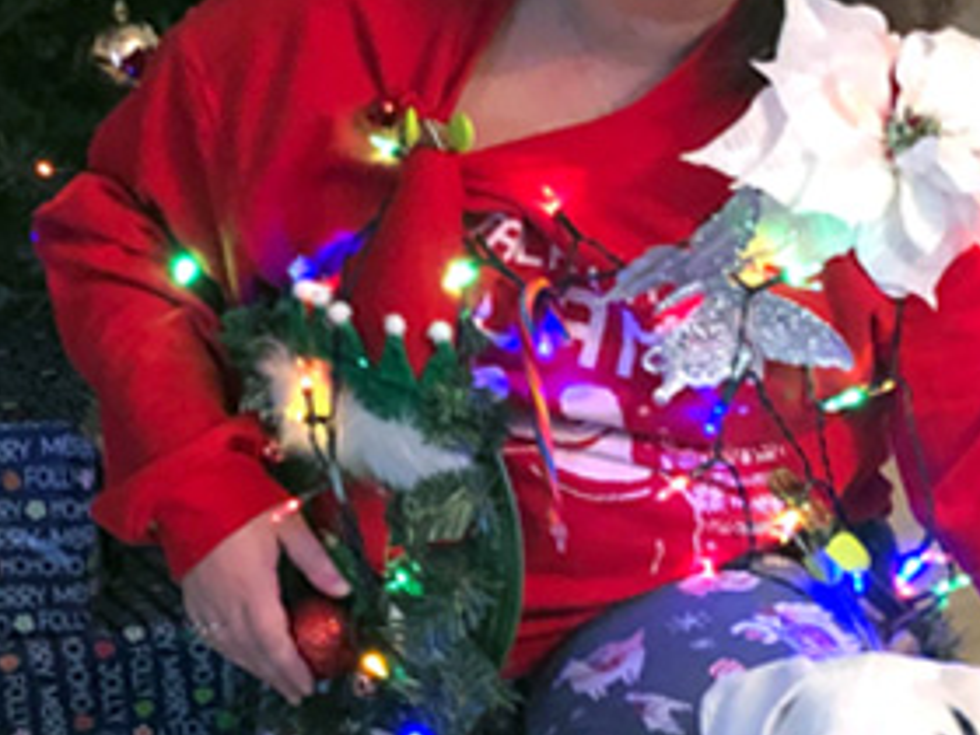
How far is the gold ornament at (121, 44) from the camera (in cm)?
158.9
